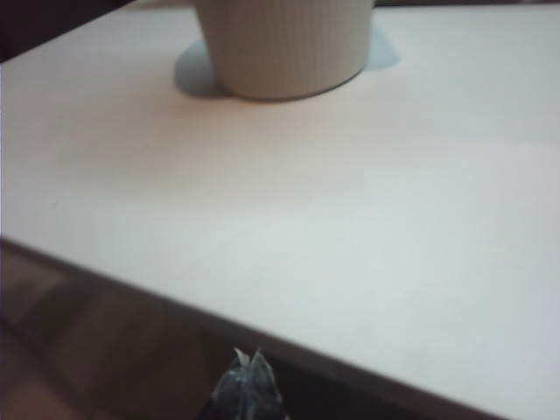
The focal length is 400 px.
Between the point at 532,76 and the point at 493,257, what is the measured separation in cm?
25.0

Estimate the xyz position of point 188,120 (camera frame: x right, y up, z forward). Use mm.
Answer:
(-107, 98, 442)

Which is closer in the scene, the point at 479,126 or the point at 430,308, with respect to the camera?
the point at 430,308

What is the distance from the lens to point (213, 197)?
328 mm

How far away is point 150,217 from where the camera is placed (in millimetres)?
321

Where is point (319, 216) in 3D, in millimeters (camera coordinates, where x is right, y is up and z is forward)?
(25, -6, 289)

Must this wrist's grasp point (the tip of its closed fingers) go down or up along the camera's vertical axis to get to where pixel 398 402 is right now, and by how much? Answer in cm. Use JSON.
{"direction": "down", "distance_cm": 6.0}

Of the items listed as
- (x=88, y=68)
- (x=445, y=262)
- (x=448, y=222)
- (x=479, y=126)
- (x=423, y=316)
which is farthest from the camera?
(x=88, y=68)

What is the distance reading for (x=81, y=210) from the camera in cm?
34.4

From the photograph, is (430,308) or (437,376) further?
(430,308)

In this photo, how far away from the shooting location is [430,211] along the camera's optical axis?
27.5 cm

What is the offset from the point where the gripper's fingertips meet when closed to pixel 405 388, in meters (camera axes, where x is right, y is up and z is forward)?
(0.066, -0.048, 0.094)

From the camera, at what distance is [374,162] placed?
32.7 centimetres

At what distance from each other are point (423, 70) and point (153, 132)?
301 millimetres

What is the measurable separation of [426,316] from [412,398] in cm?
4.4

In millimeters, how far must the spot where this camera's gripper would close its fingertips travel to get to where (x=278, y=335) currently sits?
129

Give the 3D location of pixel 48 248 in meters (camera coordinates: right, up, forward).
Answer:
(-0.183, -0.031, 0.310)

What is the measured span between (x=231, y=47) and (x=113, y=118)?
0.177 metres

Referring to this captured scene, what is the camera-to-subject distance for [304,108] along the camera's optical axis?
419 mm

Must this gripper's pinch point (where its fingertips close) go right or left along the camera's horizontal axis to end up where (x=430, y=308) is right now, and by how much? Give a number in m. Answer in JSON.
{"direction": "right", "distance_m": 0.089}

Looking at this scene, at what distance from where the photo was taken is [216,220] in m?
0.305

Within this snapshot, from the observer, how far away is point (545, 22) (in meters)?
0.482

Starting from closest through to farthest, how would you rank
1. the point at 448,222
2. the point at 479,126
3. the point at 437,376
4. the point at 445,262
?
the point at 437,376, the point at 445,262, the point at 448,222, the point at 479,126

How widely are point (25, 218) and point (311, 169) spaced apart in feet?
0.827

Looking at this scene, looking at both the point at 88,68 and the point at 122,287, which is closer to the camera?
the point at 122,287

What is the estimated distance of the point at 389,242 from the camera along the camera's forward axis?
25.9 centimetres

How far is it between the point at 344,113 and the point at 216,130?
13.2 cm
